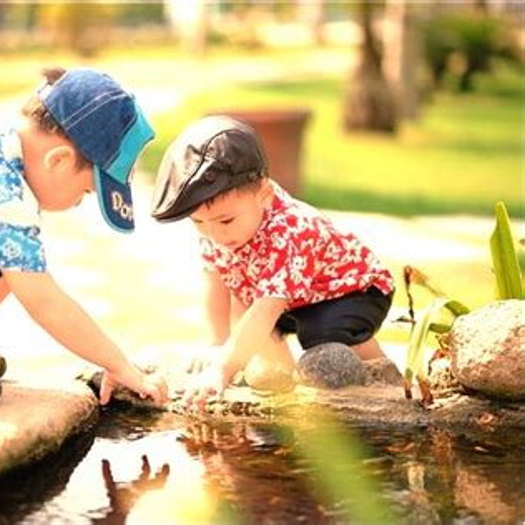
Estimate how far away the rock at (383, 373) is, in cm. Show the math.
Endpoints: (366, 375), (402, 375)
Physical size ≈ 9.9 cm
Size in the image = 402 − 366 = 36 px
Focal length ≈ 1540 px
Distance from the camera = focal length × physical size ÷ size in the image = 1540 × 9.9 ÷ 36 = 423.5 cm
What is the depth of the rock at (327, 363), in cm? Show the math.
Endpoints: (296, 366), (365, 366)
Physical size ≈ 17.9 cm
Size in the image = 365 − 296 = 69 px
Distance from the camera = focal length × physical size ÷ size in the image = 1540 × 17.9 ÷ 69 = 399.5 cm
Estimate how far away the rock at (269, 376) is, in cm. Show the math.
Endpoints: (244, 368), (295, 385)
Physical size ≈ 13.9 cm
Size in the image = √((295 − 244)² + (385 − 368)²) = 54 px
Distance from the camera = focal length × physical size ÷ size in the image = 1540 × 13.9 ÷ 54 = 396.4 cm
